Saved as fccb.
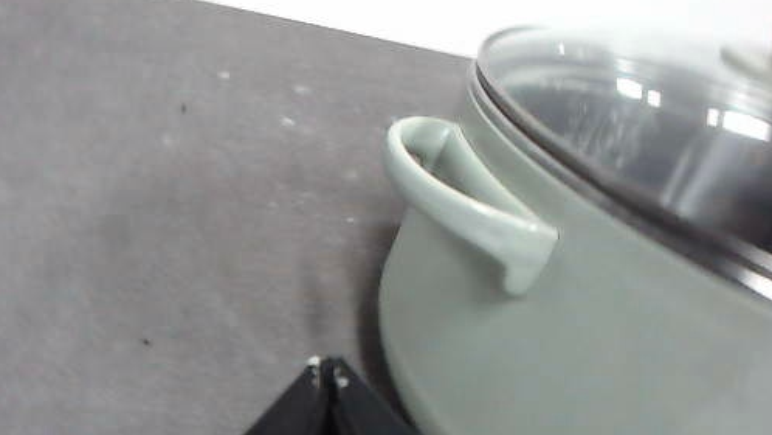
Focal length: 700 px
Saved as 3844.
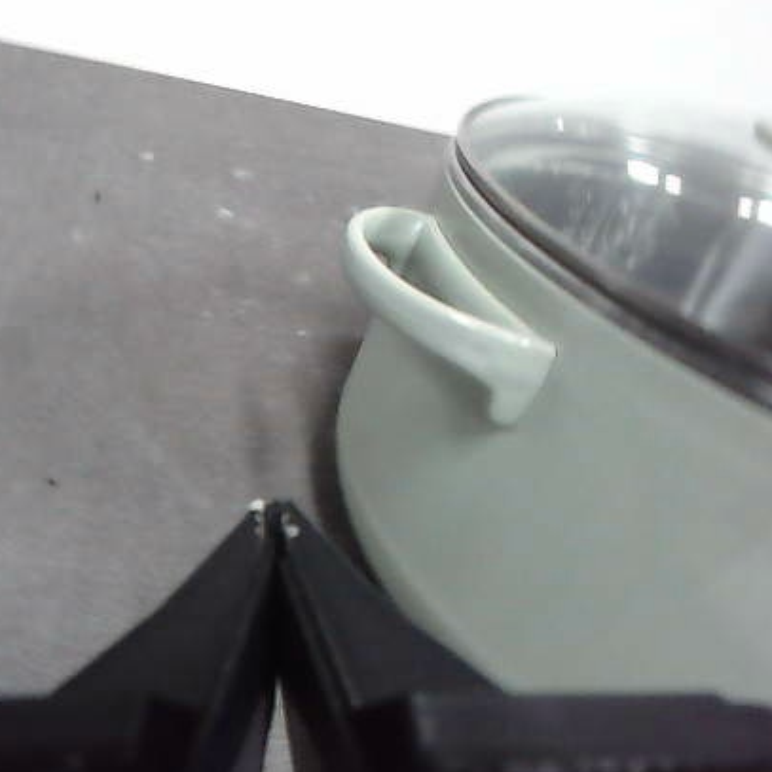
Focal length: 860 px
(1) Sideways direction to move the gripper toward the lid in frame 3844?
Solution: Right
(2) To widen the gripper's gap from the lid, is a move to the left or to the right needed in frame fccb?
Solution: Left
